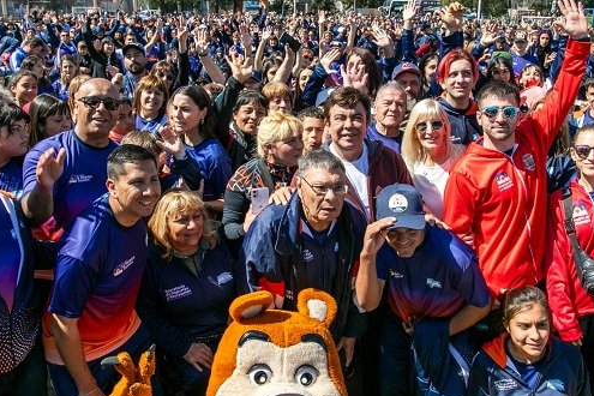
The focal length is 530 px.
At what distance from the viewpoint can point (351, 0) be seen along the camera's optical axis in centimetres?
7098

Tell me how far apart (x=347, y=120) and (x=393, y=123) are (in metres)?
0.79

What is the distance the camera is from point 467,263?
283 cm

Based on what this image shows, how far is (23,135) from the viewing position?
3710 mm

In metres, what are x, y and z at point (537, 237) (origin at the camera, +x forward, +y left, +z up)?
(3.16, -1.49, -0.24)

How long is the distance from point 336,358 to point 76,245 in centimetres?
141

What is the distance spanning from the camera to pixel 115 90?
3936 millimetres

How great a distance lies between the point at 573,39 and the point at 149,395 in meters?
3.40

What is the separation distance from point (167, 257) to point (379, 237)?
122cm

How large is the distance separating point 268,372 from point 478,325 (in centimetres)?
157

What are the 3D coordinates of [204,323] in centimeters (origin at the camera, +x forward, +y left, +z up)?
(322, 54, -75)

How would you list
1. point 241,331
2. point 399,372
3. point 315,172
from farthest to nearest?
point 399,372 → point 315,172 → point 241,331

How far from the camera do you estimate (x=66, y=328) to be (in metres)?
2.74

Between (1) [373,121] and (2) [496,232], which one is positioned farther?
(1) [373,121]

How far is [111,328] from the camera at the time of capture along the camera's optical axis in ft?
9.80

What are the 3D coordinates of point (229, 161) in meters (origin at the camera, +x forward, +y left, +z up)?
(4.38, 0.53, 0.29)

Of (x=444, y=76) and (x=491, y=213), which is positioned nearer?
(x=491, y=213)

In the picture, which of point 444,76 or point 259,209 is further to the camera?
point 444,76

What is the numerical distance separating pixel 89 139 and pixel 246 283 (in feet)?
4.98

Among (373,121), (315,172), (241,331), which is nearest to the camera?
(241,331)

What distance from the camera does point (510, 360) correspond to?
2769 millimetres

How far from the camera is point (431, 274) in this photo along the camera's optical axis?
291 cm

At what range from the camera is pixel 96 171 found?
3.64 metres
